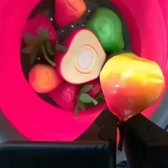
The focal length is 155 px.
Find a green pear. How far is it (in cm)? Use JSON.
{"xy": [106, 29], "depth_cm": 17.2}
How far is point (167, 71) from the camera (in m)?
0.186
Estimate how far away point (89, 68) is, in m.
0.163
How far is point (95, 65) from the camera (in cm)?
16.6
